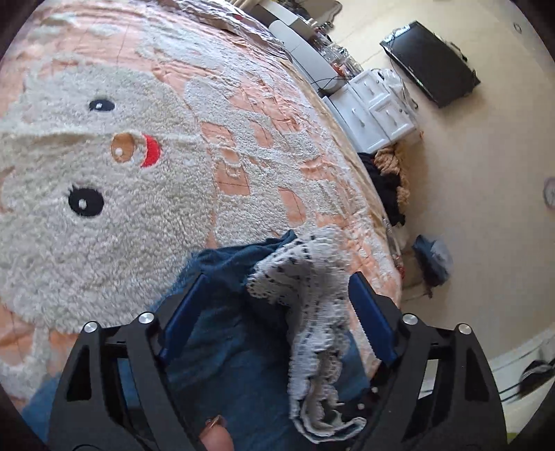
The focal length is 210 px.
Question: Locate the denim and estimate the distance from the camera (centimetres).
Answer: (x=225, y=333), 13.2 centimetres

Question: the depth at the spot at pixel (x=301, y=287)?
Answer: Around 13.9 centimetres.

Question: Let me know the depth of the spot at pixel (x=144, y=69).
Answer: 19.1 centimetres from the camera.

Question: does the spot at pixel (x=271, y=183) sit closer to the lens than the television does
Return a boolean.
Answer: True

